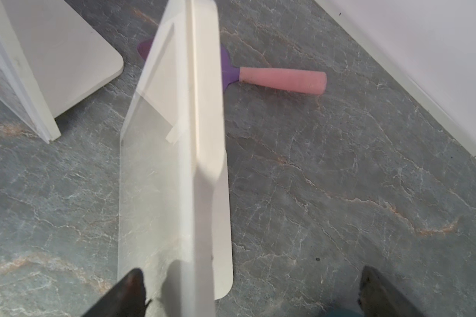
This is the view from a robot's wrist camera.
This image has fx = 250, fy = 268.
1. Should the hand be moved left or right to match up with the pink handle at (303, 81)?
Right
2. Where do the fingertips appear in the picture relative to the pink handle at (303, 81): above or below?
Below
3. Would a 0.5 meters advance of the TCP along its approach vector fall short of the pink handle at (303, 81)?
No
